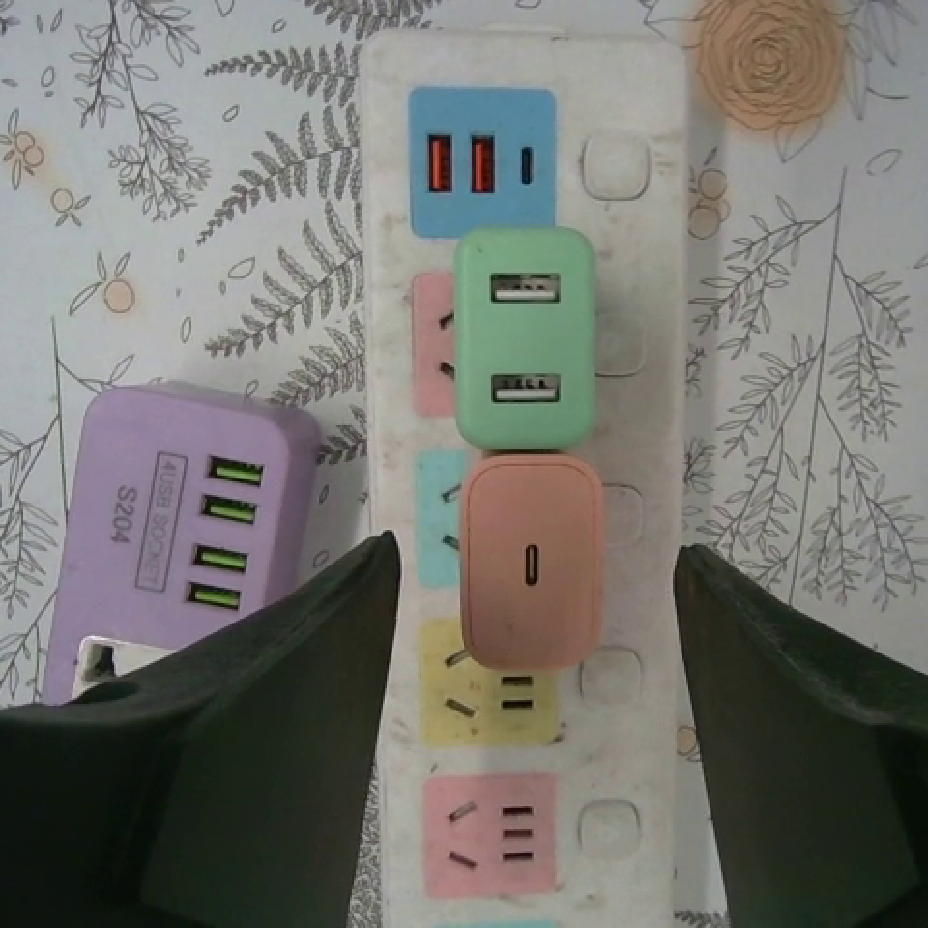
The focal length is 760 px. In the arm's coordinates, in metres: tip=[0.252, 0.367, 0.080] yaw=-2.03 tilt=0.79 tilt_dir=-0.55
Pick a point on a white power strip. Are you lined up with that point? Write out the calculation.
White power strip: at (569, 749)
Spot straight below the gripper: (536, 558)
Gap right in the image ≈ 0.012 m
Gap up in the image ≈ -0.058 m
Image right, in the arm's axes = (cos(yaw), sin(yaw)) = (cos(-2.03), sin(-2.03)) = (-0.443, -0.896)
Image up, in the arm's axes = (-sin(yaw), cos(yaw)) = (0.896, -0.443)
Move = gap right × image right + gap up × image up = 0.012 × (-0.443, -0.896) + (-0.058) × (0.896, -0.443) = (-0.057, 0.015) m
Target = tip + move = (0.252, 0.367) + (-0.057, 0.015) = (0.195, 0.382) m
Length of the move = √((-0.057)² + 0.015²) = 0.059 m
Lined up (within 0.02 m)? 0.059 ≥ 0.02, so no
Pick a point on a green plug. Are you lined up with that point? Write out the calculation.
Green plug: at (526, 281)
Spot straight below the gripper: (536, 558)
Gap right in the image ≈ -0.002 m
Gap up in the image ≈ 0.052 m
Image right, in the arm's axes = (cos(yaw), sin(yaw)) = (cos(-2.03), sin(-2.03)) = (-0.443, -0.896)
Image up, in the arm's axes = (-sin(yaw), cos(yaw)) = (0.896, -0.443)
Move = gap right × image right + gap up × image up = -0.002 × (-0.443, -0.896) + 0.052 × (0.896, -0.443) = (0.047, -0.021) m
Target = tip + move = (0.252, 0.367) + (0.047, -0.021) = (0.299, 0.346) m
Length of the move = √(0.047² + (-0.021)²) = 0.051 m
Lined up (within 0.02 m)? 0.051 ≥ 0.02, so no
